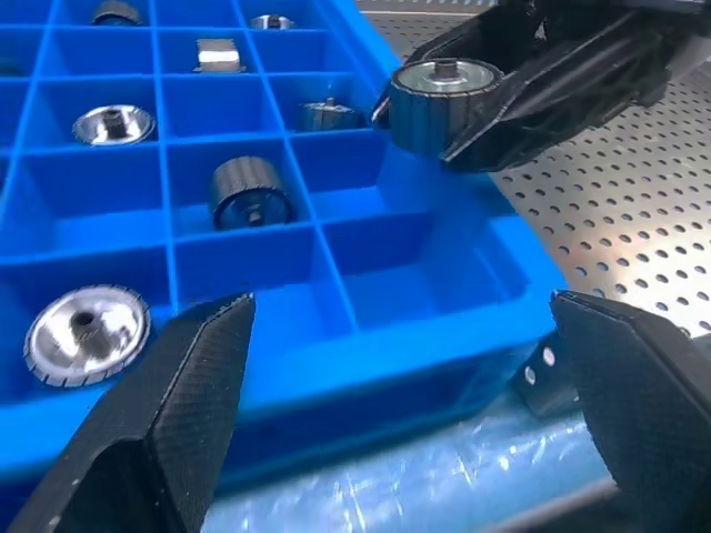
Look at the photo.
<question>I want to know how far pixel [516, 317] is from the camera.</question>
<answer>Approx. 5.0in.</answer>
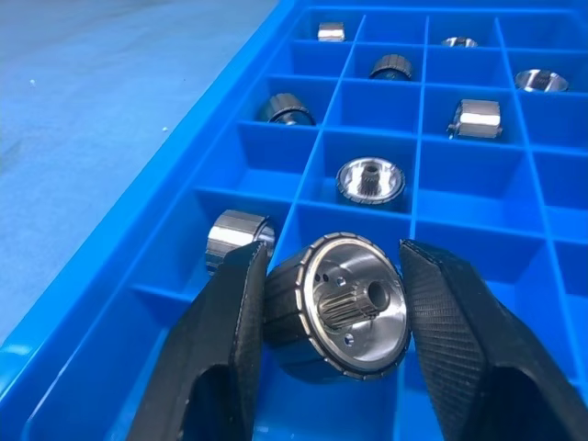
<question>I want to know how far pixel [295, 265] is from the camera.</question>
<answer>Approx. 3.4in.</answer>
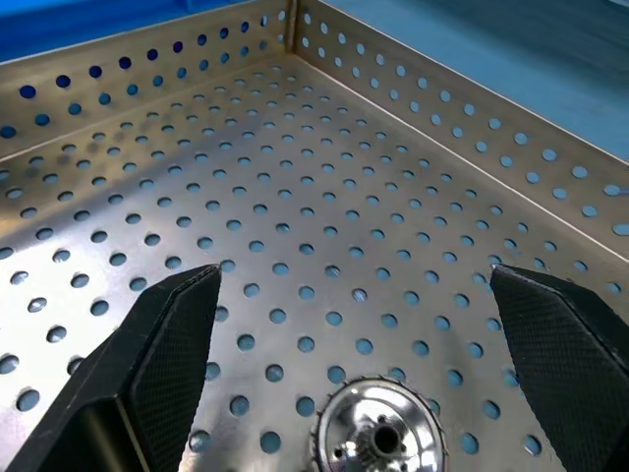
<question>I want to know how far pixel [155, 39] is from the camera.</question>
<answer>Approx. 7.7in.</answer>
